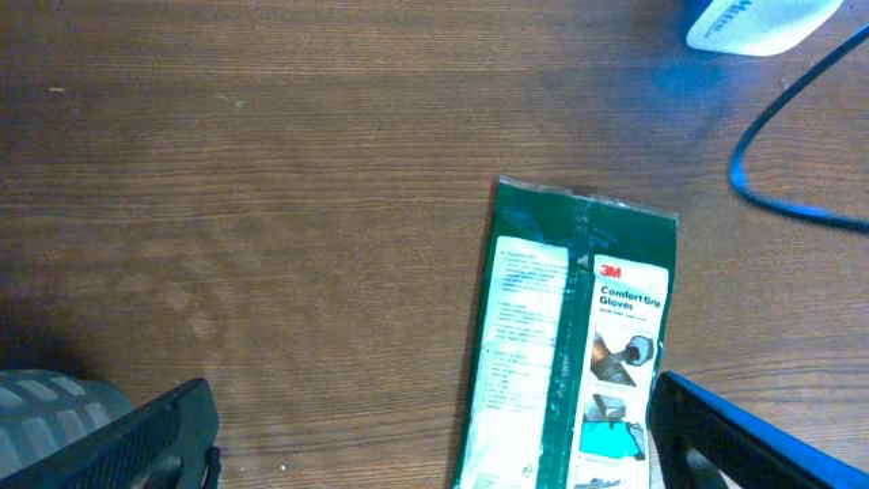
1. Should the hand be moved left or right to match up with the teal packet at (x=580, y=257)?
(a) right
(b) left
a
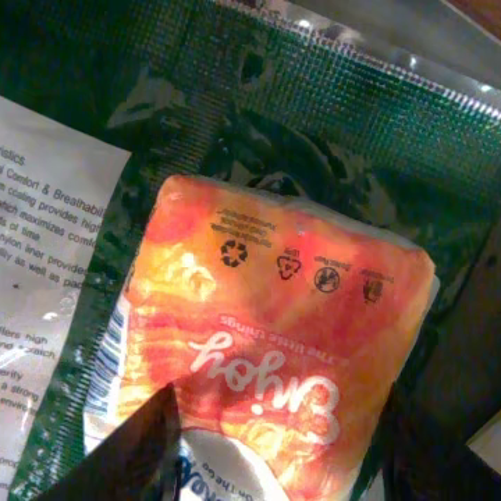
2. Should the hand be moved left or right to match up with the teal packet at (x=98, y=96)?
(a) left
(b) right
a
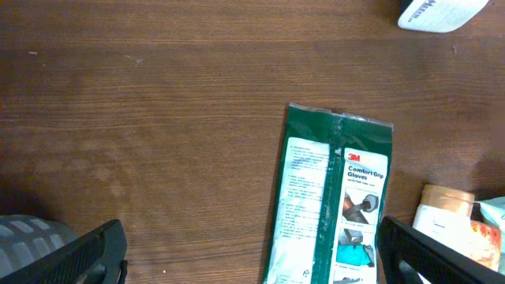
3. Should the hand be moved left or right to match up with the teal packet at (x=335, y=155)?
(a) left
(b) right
b
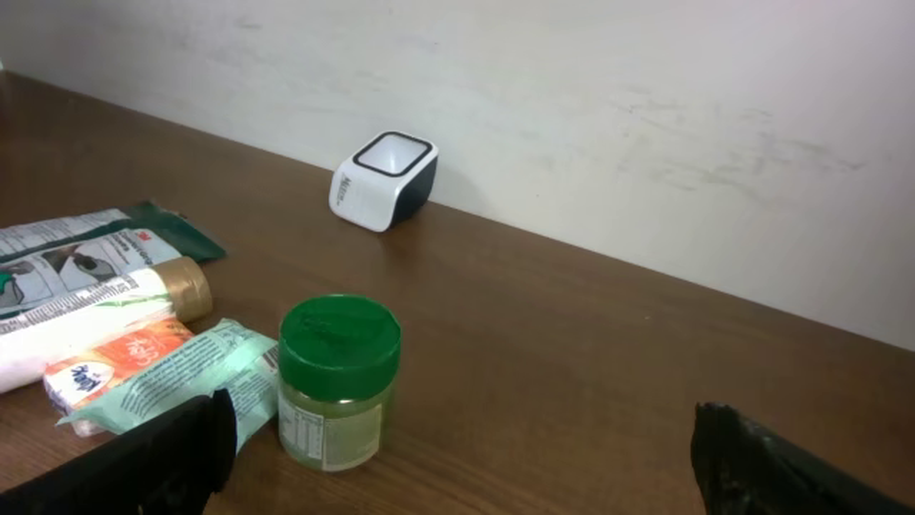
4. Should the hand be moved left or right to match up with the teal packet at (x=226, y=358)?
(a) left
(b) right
a
